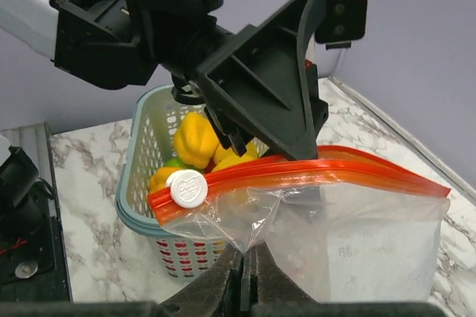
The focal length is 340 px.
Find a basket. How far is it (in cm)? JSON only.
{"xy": [142, 217], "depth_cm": 35.2}
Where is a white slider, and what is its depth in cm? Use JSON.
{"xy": [186, 189], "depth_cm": 13.5}
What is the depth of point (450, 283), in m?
0.522
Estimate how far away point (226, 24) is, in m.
0.737
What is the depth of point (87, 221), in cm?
55.7
